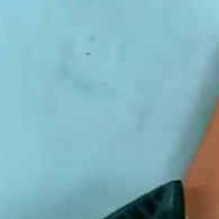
the depth at the spot at [51, 144] in centimeters? No need to be exact.
I'd estimate 16 cm.
Is the spot at [36, 152] in excess of 39 cm from the lens? Yes or no?
no
Estimate depth: the spot at [122, 13]. In centimeters, please. No need to be exact.
That's 15 cm.
What's the depth to the spot at [213, 136] in centimeters? No need to be exact.
The camera is 14 cm from the spot at [213, 136].
The spot at [200, 44] is how far from the camera in centimeters? No need to be exact.
Approximately 15 cm.
